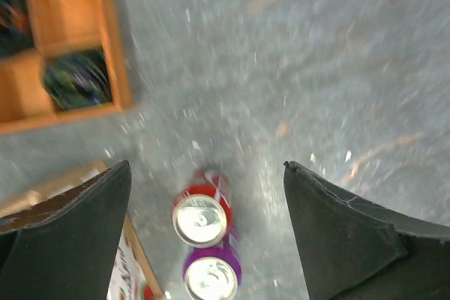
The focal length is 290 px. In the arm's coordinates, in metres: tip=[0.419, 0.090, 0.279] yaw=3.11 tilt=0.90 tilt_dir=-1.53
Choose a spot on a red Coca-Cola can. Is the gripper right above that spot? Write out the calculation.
Red Coca-Cola can: pixel (202, 206)
Going straight down, the gripper lands at: (223, 151)
Offset right in the picture ≈ -0.016 m
Offset up in the picture ≈ -0.052 m
Picture right, in the arm's axes = (cos(yaw), sin(yaw)) = (cos(3.11), sin(3.11)) = (-1.000, 0.032)
Picture up, in the arm's axes = (-sin(yaw), cos(yaw)) = (-0.032, -1.000)
Move = offset right × picture right + offset up × picture up = -0.016 × (-1.000, 0.032) + (-0.052) × (-0.032, -1.000) = (0.018, 0.051) m
New position = tip + move = (0.419, 0.090) + (0.018, 0.051) = (0.437, 0.141) m
Distance to move = √(0.018² + 0.051²) = 0.054 m
Lined up (within 0.02 m)? 0.054 ≥ 0.02, so no
